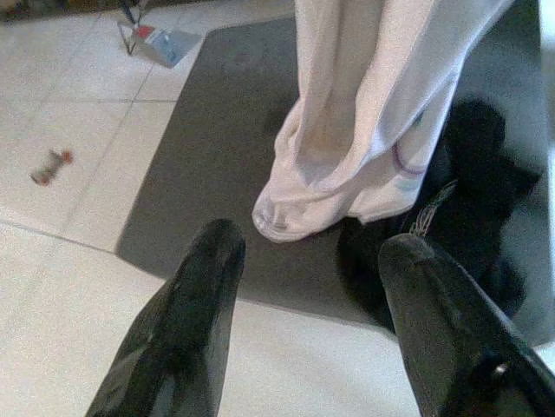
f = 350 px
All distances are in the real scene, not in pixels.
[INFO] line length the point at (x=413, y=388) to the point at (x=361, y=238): 11.2 in
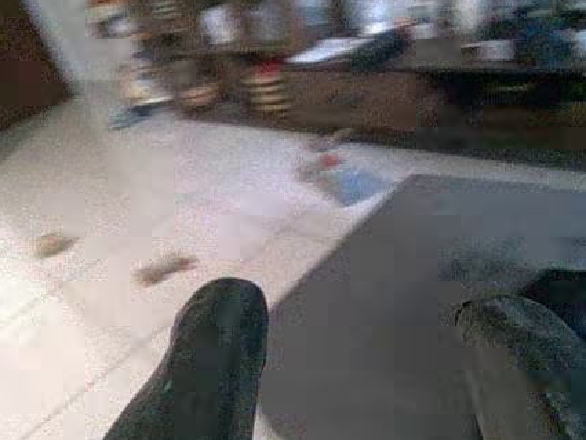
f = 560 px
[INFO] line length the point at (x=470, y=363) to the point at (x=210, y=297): 1.9 in
